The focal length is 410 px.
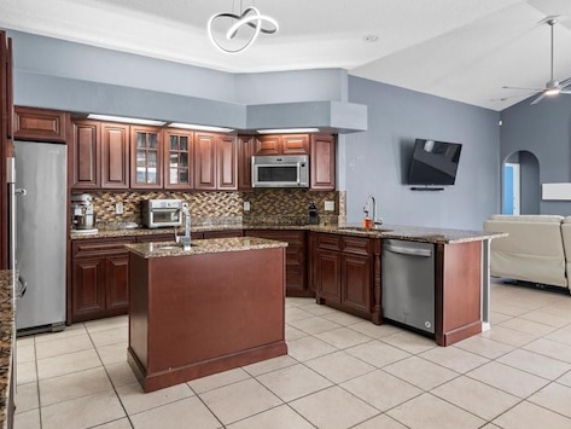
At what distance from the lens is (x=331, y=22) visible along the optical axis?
4.15 m

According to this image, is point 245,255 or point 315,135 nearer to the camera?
point 245,255

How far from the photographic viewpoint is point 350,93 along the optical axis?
612 centimetres

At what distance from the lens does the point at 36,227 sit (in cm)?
393

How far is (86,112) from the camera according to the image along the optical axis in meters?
4.22

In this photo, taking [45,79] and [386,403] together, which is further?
[45,79]

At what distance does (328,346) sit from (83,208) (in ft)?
9.52

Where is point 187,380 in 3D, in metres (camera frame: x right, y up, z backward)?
(-0.68, -1.16, -2.95)

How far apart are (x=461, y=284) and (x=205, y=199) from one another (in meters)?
3.31

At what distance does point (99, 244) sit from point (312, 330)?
2.32 meters

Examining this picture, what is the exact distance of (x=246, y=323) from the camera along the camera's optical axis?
3.24m

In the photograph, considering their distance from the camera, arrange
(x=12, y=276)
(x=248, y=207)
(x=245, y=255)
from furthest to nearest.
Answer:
(x=248, y=207)
(x=245, y=255)
(x=12, y=276)

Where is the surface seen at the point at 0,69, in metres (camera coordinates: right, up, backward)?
(-1.50, 0.76, -2.20)

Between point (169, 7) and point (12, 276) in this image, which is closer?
point (12, 276)

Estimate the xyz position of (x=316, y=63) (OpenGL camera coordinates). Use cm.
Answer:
(41, 197, -532)

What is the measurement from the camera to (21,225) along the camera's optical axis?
3.85m

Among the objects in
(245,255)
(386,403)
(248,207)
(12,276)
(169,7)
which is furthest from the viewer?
(248,207)

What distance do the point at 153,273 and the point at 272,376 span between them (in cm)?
112

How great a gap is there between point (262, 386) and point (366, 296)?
171 cm

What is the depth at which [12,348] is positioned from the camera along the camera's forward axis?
46.0 inches

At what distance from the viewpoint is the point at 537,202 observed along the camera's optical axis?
873cm

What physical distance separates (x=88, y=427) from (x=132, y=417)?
0.23 metres

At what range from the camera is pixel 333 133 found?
5.50 meters
